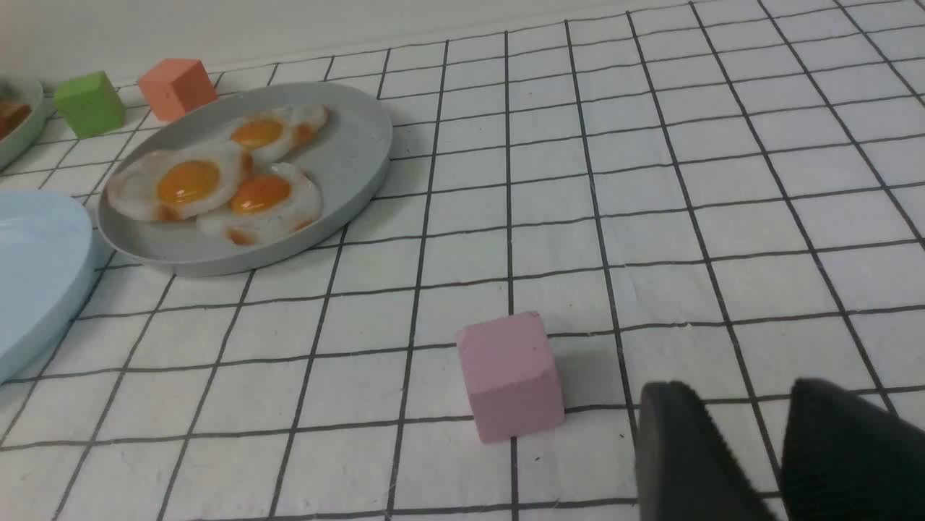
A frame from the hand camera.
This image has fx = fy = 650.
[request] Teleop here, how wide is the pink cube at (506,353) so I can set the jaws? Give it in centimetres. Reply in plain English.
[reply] The breadth of the pink cube at (506,353) is about 3.3 cm.
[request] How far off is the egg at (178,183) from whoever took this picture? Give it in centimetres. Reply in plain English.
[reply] Along the camera's viewing axis, the egg at (178,183) is 40.4 cm out.
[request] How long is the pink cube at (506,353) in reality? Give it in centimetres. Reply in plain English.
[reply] The estimate for the length of the pink cube at (506,353) is 4.7 cm.
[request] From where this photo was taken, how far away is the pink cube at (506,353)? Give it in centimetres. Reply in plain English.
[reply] The z-distance from the camera to the pink cube at (506,353) is 24.8 cm.
